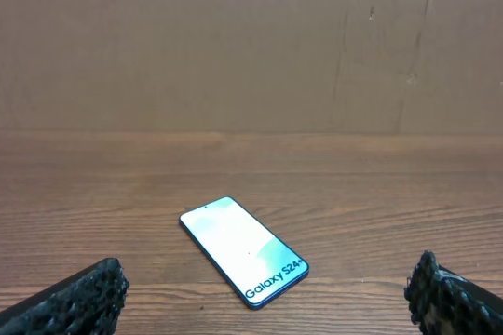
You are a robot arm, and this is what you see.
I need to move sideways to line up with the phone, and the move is 0.5 inches to the left.
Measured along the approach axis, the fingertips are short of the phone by 6.3 inches.
